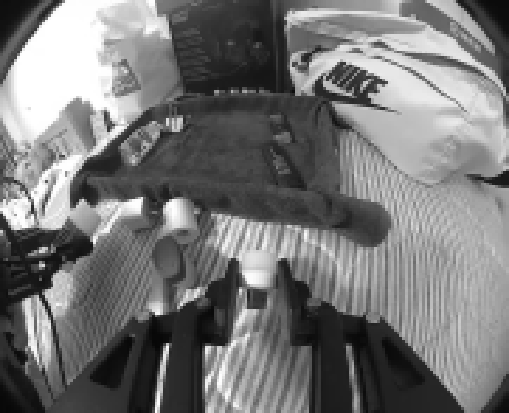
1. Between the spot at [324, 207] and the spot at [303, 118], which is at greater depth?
spot at [303, 118]
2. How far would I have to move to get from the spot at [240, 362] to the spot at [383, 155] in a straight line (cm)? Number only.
27.9
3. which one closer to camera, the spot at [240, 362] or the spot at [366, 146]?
spot at [240, 362]
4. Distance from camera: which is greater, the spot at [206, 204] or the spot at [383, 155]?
spot at [383, 155]
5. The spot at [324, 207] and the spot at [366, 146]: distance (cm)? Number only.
16.5
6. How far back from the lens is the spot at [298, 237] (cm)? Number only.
16.0
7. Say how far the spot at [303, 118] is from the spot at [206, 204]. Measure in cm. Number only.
19.2
